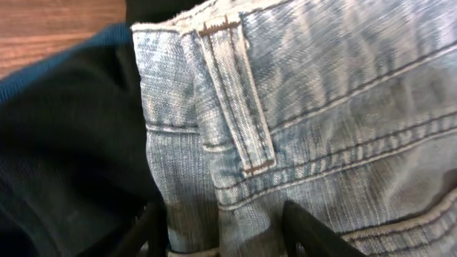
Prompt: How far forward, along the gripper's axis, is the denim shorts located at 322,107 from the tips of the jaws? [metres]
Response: ~0.016 m

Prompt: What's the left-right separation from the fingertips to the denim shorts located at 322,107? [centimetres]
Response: right by 3.8 cm

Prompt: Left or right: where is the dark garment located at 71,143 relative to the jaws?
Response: left

